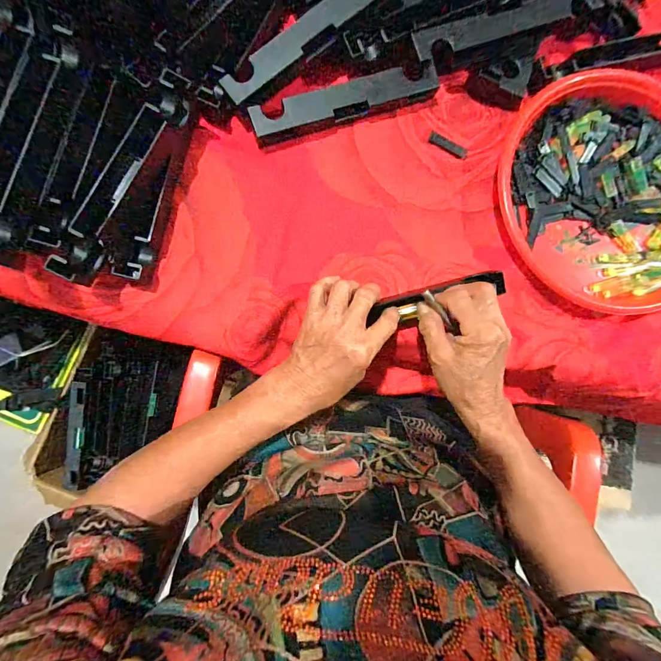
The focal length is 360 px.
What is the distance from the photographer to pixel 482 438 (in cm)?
31.4

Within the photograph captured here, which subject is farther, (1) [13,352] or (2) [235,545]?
(1) [13,352]

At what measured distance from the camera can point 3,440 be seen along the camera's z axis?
978 mm

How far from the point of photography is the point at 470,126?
395mm

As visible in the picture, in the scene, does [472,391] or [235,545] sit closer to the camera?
[235,545]

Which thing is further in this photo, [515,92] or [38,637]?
[515,92]

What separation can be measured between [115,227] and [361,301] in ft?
0.734

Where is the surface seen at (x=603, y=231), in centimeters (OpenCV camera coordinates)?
(29.9, -10.8, 39.6)

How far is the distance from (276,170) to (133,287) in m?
0.182

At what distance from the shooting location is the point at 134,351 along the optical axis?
0.594m

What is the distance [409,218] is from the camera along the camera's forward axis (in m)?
0.383

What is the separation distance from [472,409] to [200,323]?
0.261 m

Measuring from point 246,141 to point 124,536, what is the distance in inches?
14.36

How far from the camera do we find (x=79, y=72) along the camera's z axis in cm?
28.5

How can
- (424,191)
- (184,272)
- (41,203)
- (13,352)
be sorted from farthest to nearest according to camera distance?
(13,352) > (424,191) > (184,272) > (41,203)

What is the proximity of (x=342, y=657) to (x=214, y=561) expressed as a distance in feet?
0.292

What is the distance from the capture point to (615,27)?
388mm

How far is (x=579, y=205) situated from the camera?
394mm

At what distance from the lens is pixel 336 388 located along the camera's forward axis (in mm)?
310

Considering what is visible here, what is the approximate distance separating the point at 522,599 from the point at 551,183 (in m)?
0.383

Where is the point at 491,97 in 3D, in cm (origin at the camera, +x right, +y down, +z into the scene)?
(17.4, -25.2, 39.2)

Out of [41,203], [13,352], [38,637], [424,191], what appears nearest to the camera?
[38,637]

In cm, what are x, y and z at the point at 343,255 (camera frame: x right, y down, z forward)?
(1.4, -7.7, 37.3)
